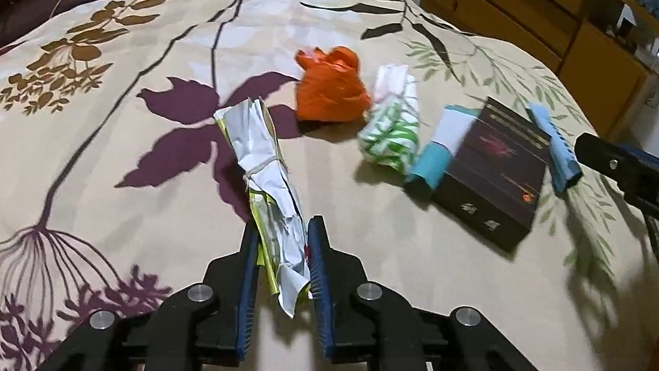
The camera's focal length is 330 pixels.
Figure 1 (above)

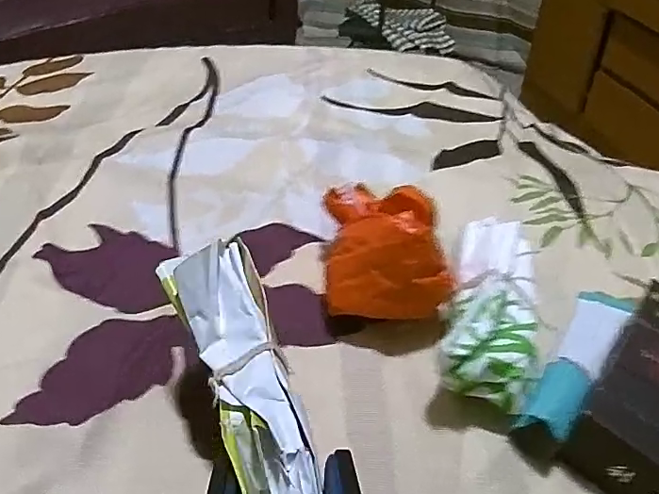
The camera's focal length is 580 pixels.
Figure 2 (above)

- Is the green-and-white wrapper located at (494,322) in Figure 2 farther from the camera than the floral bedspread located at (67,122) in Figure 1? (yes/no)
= no
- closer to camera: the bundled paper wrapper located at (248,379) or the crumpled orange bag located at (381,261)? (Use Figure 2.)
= bundled paper wrapper
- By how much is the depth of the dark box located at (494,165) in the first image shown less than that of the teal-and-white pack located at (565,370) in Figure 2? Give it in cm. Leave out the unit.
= 2.2
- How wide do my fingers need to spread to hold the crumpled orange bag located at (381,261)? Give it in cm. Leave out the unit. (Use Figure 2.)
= 3.8
